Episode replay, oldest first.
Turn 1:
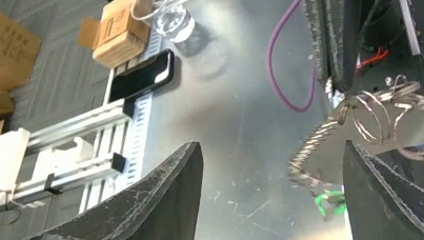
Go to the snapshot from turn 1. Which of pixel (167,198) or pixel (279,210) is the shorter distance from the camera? Pixel (167,198)
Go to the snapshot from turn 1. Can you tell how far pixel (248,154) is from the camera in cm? Roughly 65.4 cm
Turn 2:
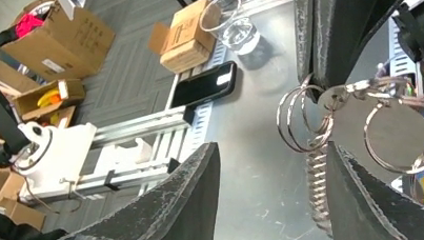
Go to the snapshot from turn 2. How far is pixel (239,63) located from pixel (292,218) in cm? Roughly 35.4 cm
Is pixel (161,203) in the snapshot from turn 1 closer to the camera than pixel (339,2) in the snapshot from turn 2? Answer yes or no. Yes
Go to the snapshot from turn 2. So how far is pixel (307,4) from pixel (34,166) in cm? Roughly 88.9 cm
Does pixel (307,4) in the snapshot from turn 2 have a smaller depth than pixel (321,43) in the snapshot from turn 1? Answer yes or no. Yes
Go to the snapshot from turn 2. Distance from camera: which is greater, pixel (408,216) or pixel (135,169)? Pixel (135,169)
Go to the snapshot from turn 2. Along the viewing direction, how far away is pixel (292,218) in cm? Roughly 61.4 cm
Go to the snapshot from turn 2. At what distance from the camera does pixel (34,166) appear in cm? Roughly 94.7 cm
